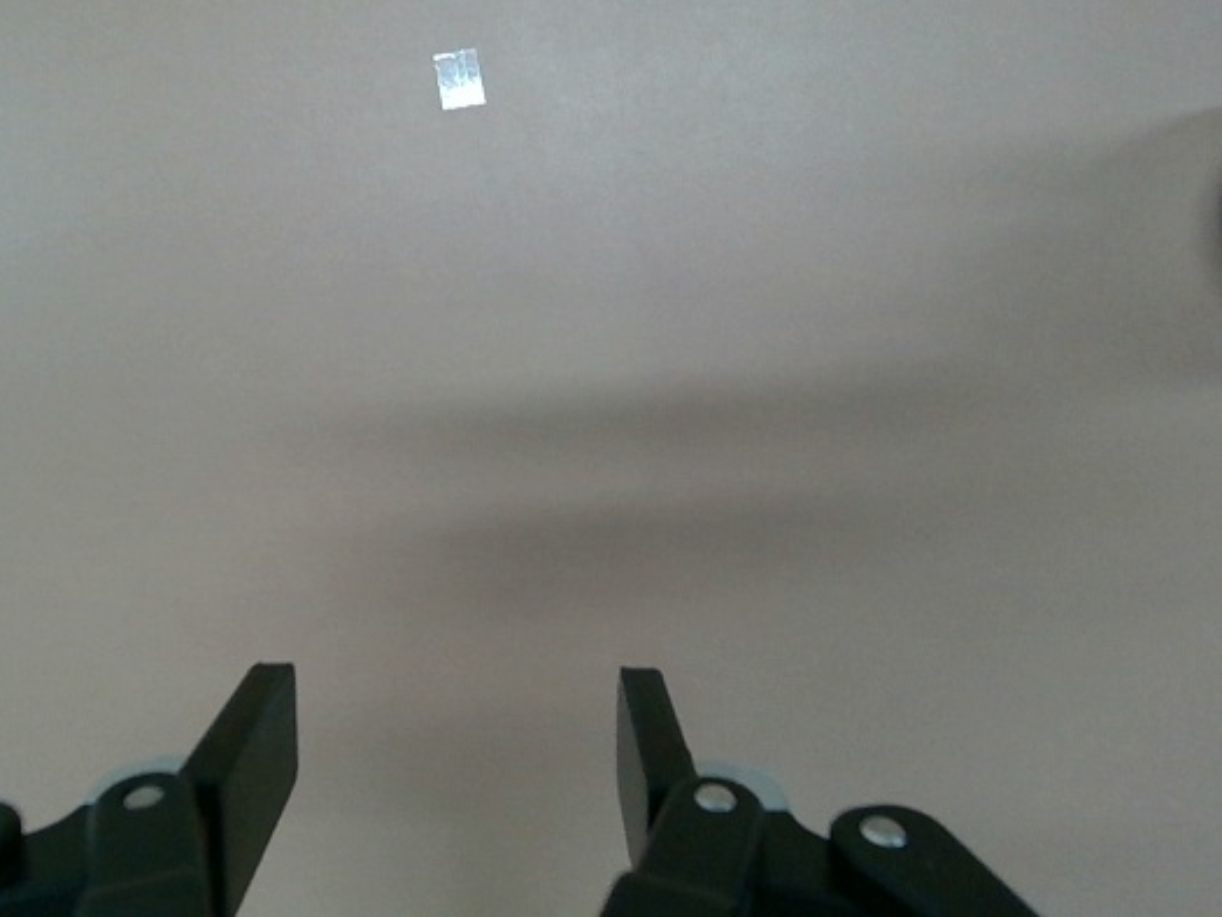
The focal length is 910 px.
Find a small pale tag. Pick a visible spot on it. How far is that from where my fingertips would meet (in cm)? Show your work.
Where the fingertips would meet: pixel (455, 709), depth: about 16.4 cm
Small pale tag: pixel (457, 77), depth: about 49.8 cm
Ahead = object depth - fingertip depth = 49.8 - 16.4 = 33.4 cm
Right of the fingertips: about -2.0 cm
Down from the fingertips: about -22.3 cm
Total distance = sqrt(ahead^2 + right^2 + down^2) = sqrt(33.4^2 + (-2.0)^2 + (-22.3)^2) = 40.2 cm
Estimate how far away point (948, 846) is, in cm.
10.3
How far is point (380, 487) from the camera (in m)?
0.543
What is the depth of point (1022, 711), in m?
0.520
